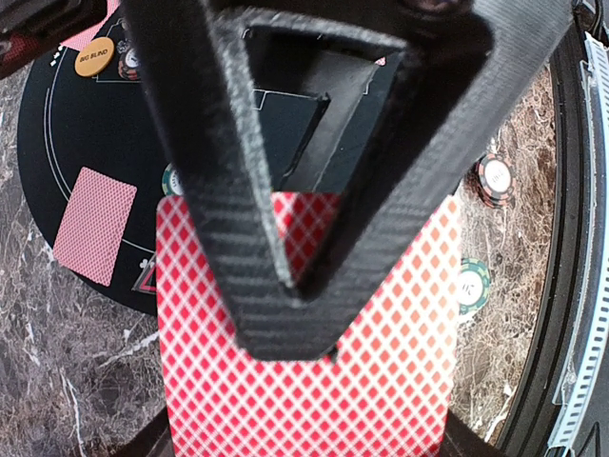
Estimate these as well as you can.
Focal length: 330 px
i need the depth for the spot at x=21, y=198 about 25.2 cm
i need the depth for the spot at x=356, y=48 about 9.4 cm
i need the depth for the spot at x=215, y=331 about 6.3 cm
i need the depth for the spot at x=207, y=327 about 6.3 cm
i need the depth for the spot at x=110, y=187 about 25.0 cm
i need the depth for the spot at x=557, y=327 about 23.9 cm
